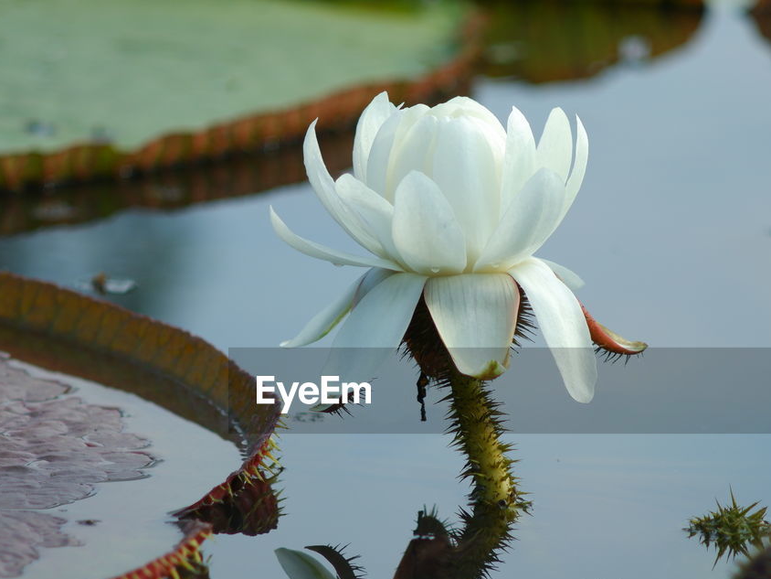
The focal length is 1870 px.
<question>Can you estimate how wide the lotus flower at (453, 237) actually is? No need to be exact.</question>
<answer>0.3 metres.</answer>
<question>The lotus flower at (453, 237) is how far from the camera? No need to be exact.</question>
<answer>1.3 metres.</answer>
